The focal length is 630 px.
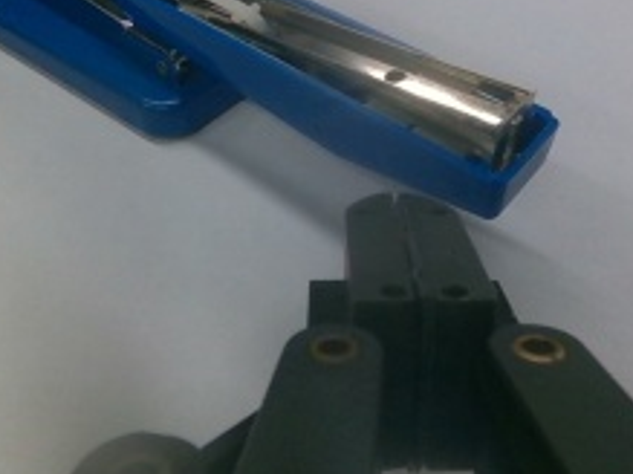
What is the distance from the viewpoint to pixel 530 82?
0.592ft

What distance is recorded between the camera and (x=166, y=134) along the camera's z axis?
16.3cm

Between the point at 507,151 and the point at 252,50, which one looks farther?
the point at 252,50

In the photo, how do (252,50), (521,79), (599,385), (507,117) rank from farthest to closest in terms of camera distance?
(521,79) → (252,50) → (507,117) → (599,385)

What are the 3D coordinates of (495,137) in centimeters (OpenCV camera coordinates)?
(3.2, -1.8, 11.1)

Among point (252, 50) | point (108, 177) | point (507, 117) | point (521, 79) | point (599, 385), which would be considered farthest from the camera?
point (521, 79)

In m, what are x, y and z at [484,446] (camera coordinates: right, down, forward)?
(0.019, 0.024, 0.072)

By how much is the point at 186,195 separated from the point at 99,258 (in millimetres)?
25

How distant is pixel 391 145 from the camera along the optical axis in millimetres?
124

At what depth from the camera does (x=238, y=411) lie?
121 millimetres

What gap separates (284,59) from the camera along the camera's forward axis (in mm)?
138

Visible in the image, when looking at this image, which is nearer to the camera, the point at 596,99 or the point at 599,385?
the point at 599,385

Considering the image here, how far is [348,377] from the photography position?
0.06m

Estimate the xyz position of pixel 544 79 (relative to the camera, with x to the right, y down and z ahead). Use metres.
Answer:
(0.068, -0.047, 0.182)

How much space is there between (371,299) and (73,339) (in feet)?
0.27

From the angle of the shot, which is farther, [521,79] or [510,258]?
[521,79]

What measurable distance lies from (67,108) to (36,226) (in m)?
0.04

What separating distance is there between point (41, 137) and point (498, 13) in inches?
5.71

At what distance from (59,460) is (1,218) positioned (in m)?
0.06

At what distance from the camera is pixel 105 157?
0.16 meters

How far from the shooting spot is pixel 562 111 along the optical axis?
173 mm

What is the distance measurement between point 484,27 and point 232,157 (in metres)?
0.10

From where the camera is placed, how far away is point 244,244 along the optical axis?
0.476 ft
